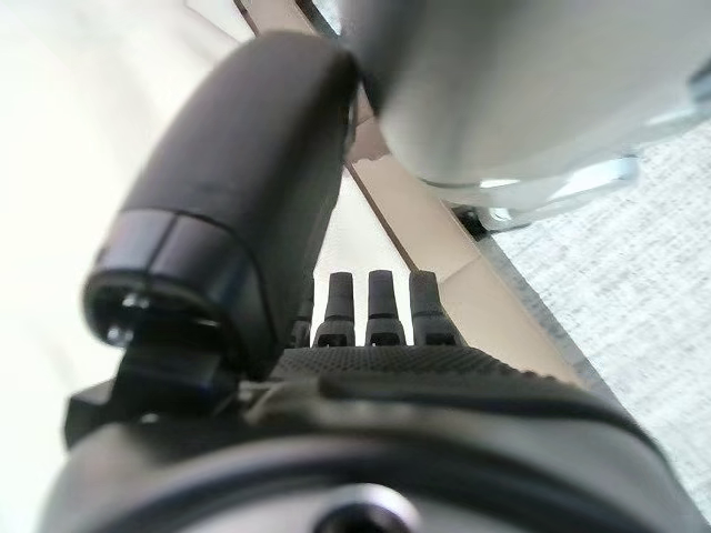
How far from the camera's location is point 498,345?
367 millimetres

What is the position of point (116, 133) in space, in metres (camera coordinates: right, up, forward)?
(-0.216, 0.133, 0.343)

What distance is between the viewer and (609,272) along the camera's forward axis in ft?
1.78

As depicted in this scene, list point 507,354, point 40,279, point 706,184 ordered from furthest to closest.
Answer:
point 706,184
point 507,354
point 40,279

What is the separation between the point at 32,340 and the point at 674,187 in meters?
0.82

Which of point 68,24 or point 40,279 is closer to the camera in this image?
point 40,279

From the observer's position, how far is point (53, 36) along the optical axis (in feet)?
1.18

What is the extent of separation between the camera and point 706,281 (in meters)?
0.50

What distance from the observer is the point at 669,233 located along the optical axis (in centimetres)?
51.2

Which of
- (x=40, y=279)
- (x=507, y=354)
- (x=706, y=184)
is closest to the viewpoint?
(x=40, y=279)

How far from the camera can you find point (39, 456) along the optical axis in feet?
0.85

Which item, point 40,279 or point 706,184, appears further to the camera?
point 706,184

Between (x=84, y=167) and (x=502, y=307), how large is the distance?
45.0cm

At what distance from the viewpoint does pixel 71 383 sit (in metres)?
0.27

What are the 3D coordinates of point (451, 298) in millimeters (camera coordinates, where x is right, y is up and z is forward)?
(141, -38, 384)

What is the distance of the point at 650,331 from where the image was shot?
1.734ft

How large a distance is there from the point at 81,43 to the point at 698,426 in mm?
1003

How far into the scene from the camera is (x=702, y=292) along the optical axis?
50.3 cm

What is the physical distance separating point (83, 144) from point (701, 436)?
0.93m

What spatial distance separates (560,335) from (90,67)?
2.497ft

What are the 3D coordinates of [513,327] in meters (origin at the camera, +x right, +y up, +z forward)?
(0.204, -0.069, 0.370)

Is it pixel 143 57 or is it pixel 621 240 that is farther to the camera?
pixel 621 240

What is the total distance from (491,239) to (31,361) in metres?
0.63
